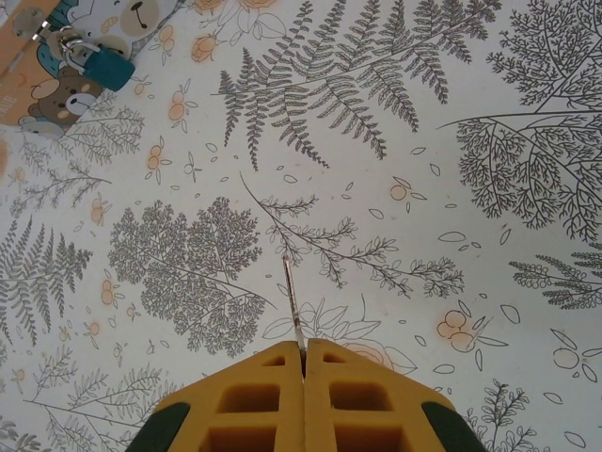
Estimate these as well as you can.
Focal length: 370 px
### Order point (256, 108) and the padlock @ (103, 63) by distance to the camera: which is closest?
point (256, 108)

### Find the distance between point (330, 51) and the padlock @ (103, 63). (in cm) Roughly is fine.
16cm

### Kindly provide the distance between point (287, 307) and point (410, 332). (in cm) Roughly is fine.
6cm

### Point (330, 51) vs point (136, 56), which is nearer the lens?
point (330, 51)

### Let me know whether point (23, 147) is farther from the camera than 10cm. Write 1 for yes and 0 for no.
1

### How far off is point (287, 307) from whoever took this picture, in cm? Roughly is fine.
19cm

